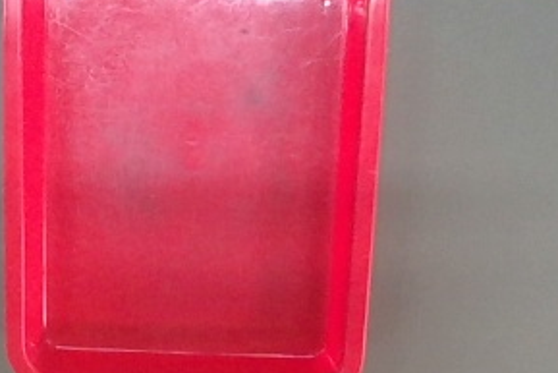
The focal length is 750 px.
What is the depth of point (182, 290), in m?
0.571
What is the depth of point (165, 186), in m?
0.559
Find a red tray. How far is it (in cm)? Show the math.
Pixel: (195, 80)
Edges: (7, 163), (376, 172)
Apparent size = √((376 - 7)² + (172 - 163)²) = 369 px
Real size ≈ 26.2 cm
Depth = focal length × real size / apparent size = 750 × 26.2 / 369 = 53.3 cm
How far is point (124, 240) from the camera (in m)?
0.565
